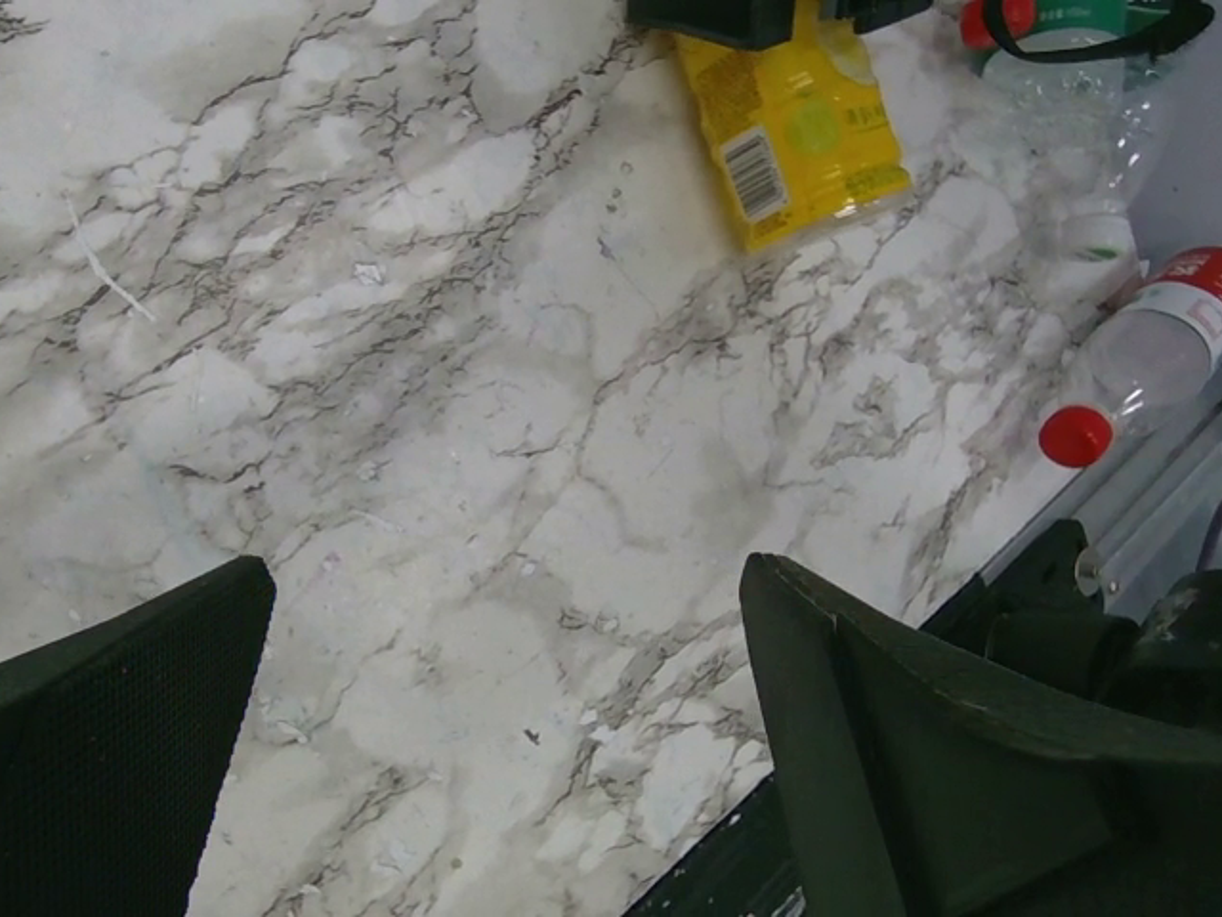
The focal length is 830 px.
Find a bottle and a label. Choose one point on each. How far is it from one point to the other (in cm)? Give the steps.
Bottle: pixel (1152, 354), depth ~ 47.1 cm
Label: pixel (1207, 291), depth ~ 46.6 cm
Difference across the image ~ 4.5 cm
Depth difference = 47.1 - 46.6 = 0.5 cm
Straight-line distance = sqrt(difference across the image**2 + depth difference**2) = sqrt(4.5**2 + 0.5**2) = 4.5 cm
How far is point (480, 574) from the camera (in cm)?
31.0
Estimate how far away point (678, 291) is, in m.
0.354
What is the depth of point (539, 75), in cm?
32.0
